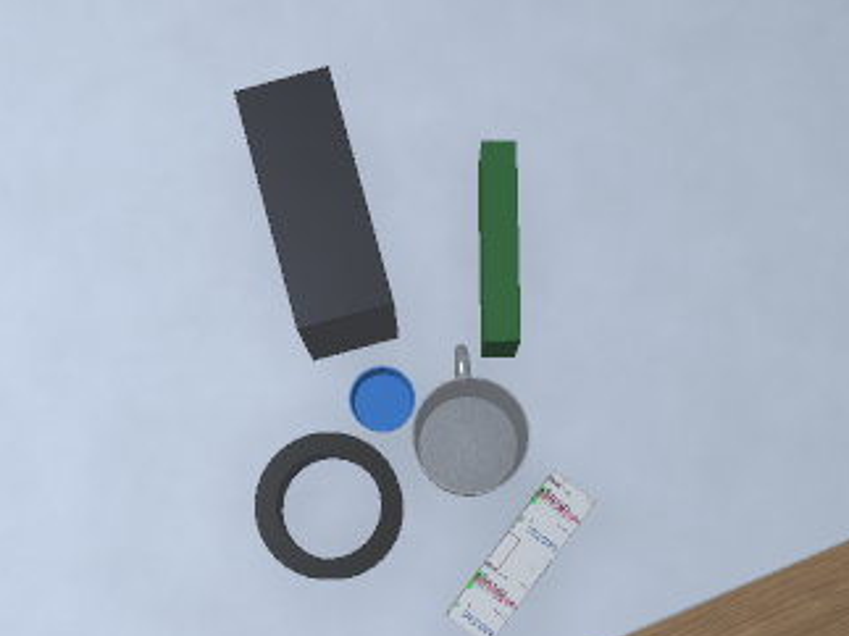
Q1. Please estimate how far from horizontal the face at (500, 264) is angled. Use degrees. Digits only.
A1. 0

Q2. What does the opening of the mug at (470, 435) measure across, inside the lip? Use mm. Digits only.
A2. 80

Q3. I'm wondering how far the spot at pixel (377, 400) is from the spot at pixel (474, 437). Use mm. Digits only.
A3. 79

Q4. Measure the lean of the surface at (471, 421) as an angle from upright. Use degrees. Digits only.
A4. 90

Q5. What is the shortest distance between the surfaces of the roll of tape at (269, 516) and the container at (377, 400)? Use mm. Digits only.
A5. 11

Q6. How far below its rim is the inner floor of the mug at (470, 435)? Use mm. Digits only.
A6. 71

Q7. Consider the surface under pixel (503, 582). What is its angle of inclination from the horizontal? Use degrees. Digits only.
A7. 0

